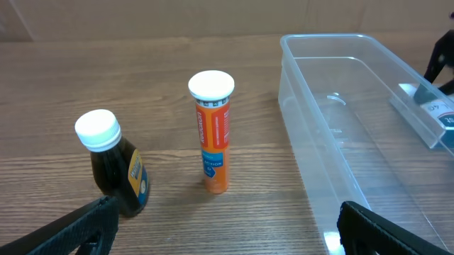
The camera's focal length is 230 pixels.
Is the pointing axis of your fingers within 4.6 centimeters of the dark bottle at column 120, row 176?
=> no
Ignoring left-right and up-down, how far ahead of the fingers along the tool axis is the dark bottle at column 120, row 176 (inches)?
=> roughly 3.4 inches
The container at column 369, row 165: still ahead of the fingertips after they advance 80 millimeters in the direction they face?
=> yes
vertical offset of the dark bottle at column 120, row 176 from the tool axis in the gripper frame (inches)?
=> down by 2.0 inches
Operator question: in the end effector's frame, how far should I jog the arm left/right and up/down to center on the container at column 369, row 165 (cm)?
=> right by 17.5 centimeters, down by 9.3 centimeters
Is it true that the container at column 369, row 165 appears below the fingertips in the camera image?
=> no
